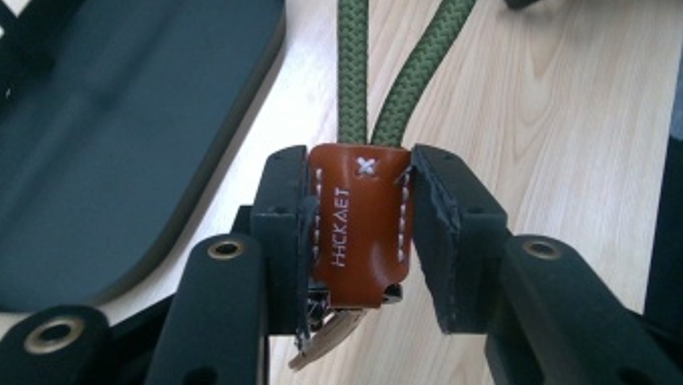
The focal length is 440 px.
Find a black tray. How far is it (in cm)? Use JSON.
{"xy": [75, 140], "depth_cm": 28.5}
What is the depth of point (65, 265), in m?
0.260
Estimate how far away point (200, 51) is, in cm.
31.1
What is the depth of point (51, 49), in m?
0.304
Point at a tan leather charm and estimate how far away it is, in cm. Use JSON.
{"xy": [359, 174], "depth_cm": 9.8}
